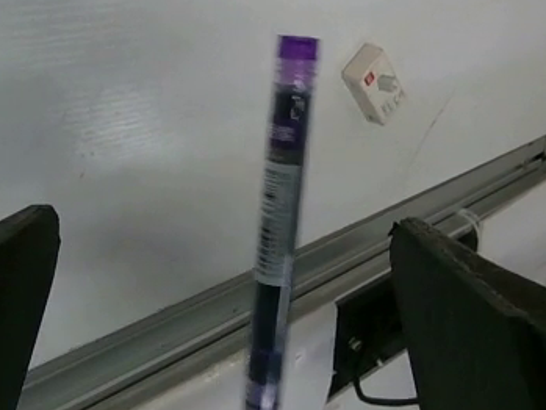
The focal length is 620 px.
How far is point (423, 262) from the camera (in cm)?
12.0
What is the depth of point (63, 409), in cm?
37.4
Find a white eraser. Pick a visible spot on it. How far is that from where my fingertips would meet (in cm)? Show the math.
Where the fingertips would meet: at (220, 223), depth ≈ 14.9 cm
White eraser: at (373, 82), depth ≈ 42.7 cm
Ahead = object depth − fingertip depth = 42.7 − 14.9 = 27.8 cm
Right of the fingertips ≈ 9.5 cm
Down from the fingertips ≈ -6.7 cm
Straight-line distance = √(ahead² + right² + down²) = √(27.8² + 9.5² + (-6.7)²) = 30.1 cm
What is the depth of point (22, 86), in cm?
28.9
